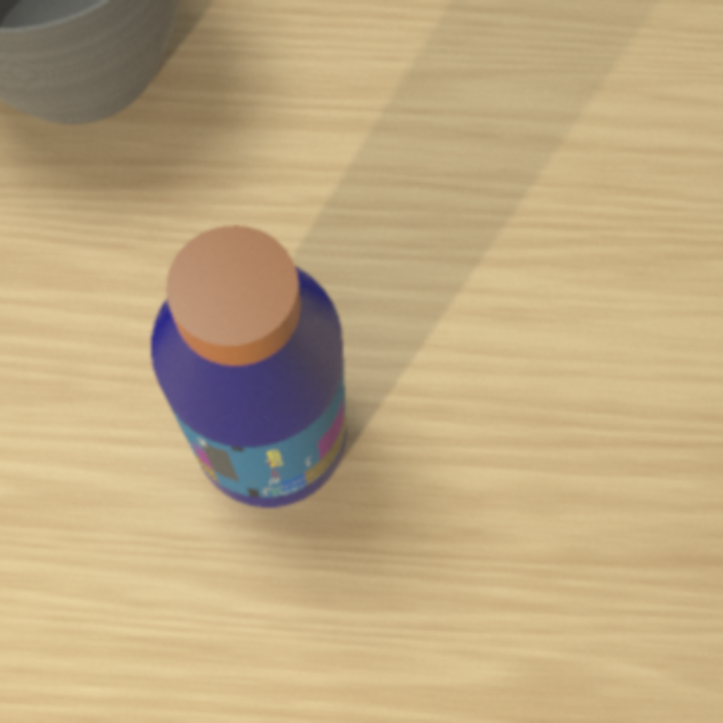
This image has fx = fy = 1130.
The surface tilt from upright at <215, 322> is 90°.
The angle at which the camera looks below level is 70°.
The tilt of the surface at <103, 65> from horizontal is 80°.
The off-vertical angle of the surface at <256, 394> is 27°.
